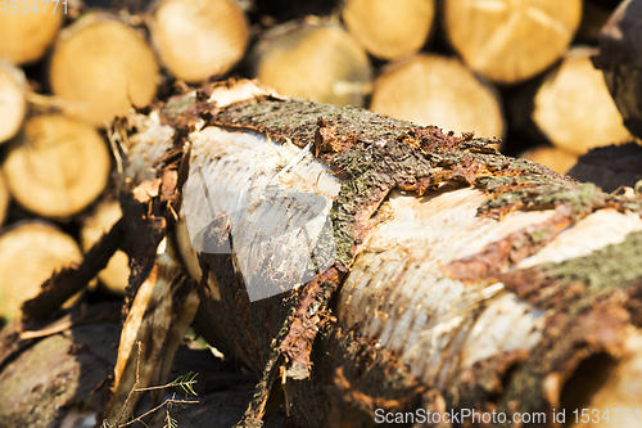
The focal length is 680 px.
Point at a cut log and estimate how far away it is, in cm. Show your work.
Pixel: (439, 97)
Endpoints: (376, 80), (502, 113)
Apparent span = √((502 - 376)² + (113 - 80)²) = 130 px
Real span ≈ 24.0 cm
Depth = focal length · real span / apparent span = 680 · 24.0 / 130 = 125.5 cm
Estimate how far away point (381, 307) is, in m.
0.520
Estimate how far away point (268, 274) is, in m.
0.591
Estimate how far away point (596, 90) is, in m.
1.262
